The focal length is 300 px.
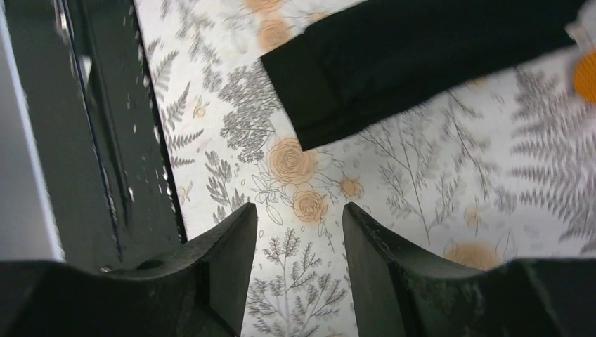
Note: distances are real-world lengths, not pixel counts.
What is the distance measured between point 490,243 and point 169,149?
0.285m

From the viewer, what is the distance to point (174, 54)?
0.265 metres

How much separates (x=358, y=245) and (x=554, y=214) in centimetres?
22.6

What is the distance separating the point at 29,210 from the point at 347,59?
1.059ft

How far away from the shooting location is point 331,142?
254 mm

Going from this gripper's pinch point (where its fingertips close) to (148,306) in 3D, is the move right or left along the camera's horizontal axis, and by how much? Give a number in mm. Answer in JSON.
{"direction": "left", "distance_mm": 24}

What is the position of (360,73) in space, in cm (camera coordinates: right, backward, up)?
(4.7, -23.8, 7.7)

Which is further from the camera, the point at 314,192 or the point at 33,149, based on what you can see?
the point at 33,149

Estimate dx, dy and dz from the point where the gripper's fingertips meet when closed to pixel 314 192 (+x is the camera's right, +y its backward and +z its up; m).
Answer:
(0.012, -0.110, 0.001)

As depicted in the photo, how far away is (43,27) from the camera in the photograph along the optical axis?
27.2cm

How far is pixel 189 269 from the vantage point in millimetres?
70

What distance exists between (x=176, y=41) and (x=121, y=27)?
0.173ft

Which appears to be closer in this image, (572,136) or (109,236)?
(572,136)

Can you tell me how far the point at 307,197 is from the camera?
260mm

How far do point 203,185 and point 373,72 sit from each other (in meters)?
0.172

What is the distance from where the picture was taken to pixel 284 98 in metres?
0.250

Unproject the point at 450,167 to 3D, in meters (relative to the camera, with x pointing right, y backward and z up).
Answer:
(0.122, -0.247, 0.004)

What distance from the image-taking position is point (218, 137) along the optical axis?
26.5 centimetres

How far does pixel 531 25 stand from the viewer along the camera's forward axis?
8.34 inches

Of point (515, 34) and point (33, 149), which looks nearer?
point (515, 34)

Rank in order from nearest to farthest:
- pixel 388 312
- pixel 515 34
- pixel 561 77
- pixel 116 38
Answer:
1. pixel 388 312
2. pixel 515 34
3. pixel 561 77
4. pixel 116 38

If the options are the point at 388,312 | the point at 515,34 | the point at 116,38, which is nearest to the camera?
the point at 388,312

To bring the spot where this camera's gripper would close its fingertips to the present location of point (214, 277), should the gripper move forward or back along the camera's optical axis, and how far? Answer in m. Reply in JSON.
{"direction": "back", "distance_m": 0.070}

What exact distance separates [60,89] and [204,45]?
0.141 metres

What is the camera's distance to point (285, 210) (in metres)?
0.263

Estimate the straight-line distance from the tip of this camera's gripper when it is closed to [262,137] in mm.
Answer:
126

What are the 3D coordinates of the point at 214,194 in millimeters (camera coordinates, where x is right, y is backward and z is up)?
(-76, -269, -20)
